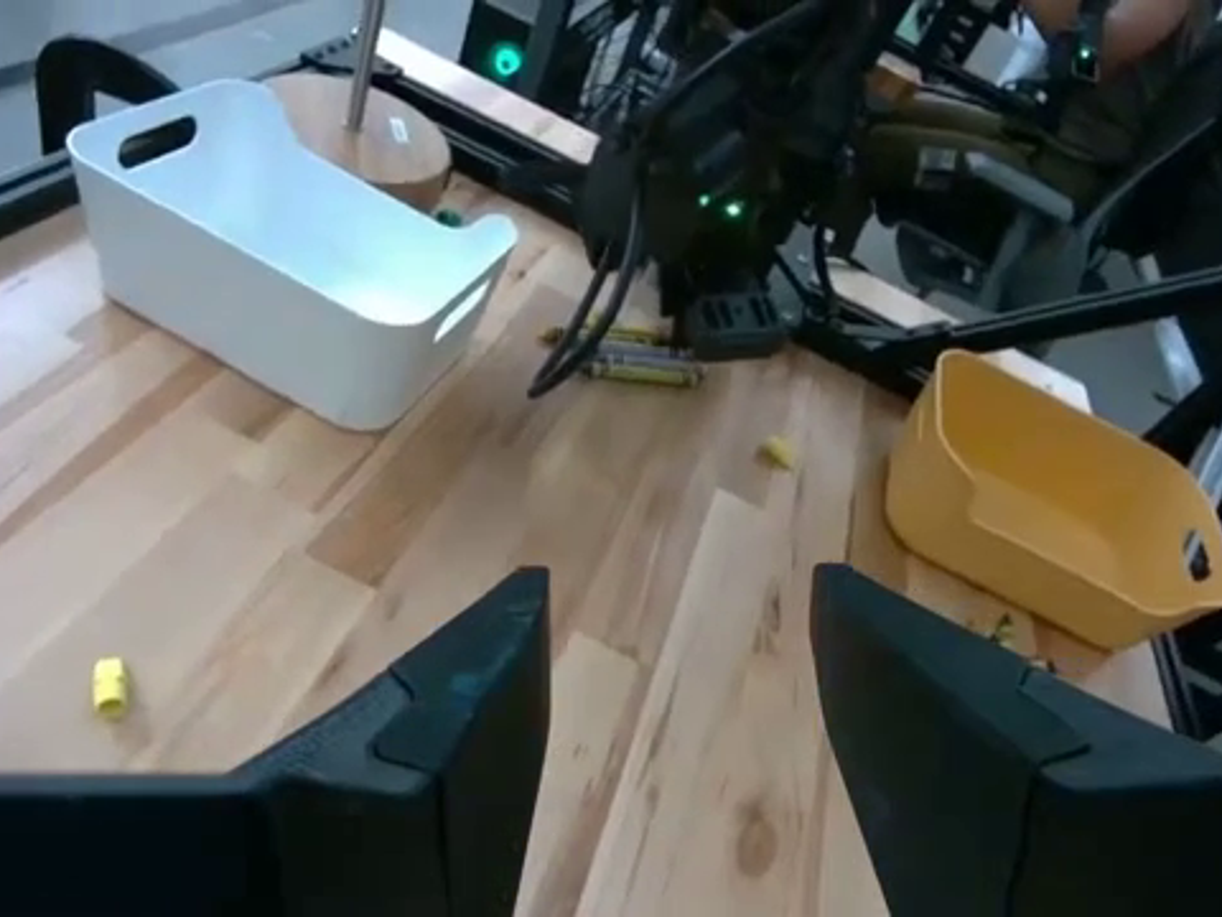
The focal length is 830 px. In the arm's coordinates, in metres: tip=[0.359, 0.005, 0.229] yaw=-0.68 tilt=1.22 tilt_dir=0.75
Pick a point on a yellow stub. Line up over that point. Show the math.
Yellow stub: at (108, 671)
Going straight down, the gripper lands: below the picture
Error right in the picture ≈ -0.126 m
Error up in the picture ≈ 0.105 m
Picture right, in the arm's axes = (cos(yaw), sin(yaw)) = (cos(-0.68), sin(-0.68)) = (0.778, -0.629)
Picture up, in the arm's axes = (-sin(yaw), cos(yaw)) = (0.629, 0.778)
Move = error right * picture right + error up * picture up = -0.126 * (0.778, -0.629) + 0.105 * (0.629, 0.778) = (-0.032, 0.161) m
Goal = tip + move = (0.359, 0.005) + (-0.032, 0.161) = (0.327, 0.166) m
Distance to move = sqrt((-0.032)^2 + 0.161^2) = 0.164 m
Lined up to begin with (within 0.02 m)? 0.164 >= 0.02, so no
